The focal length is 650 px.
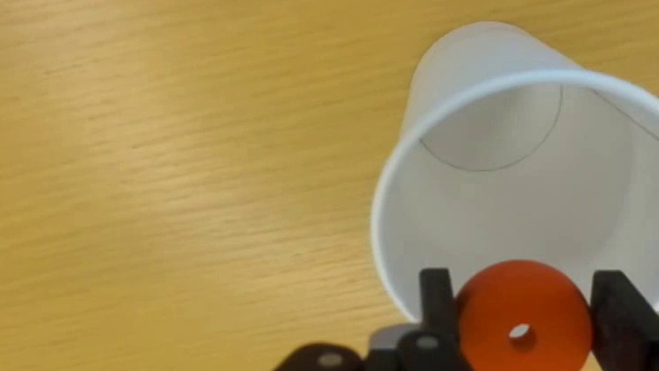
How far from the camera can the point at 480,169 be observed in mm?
271

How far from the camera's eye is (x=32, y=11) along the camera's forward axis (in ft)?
0.857

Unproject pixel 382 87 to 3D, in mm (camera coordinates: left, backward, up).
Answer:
(-22, -264, 39)

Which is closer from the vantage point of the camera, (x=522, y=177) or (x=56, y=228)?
(x=522, y=177)

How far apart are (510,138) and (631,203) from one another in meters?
0.082

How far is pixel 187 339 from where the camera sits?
13.14 inches

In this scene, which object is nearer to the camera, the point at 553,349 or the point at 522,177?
the point at 553,349

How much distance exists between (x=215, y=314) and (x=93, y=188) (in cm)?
8.2

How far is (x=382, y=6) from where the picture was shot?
249mm

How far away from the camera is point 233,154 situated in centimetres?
28.3

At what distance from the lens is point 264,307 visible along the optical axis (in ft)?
1.052

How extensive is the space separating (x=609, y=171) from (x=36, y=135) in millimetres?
226

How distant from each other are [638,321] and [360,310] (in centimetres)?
19.7

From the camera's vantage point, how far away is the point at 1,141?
0.945 feet

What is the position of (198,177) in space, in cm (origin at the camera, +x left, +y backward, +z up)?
(5.6, -28.9, 0.3)

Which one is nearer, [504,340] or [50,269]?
[504,340]

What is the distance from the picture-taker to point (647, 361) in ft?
0.407

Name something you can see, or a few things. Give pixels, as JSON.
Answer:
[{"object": "orange ring", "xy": [528, 362]}]
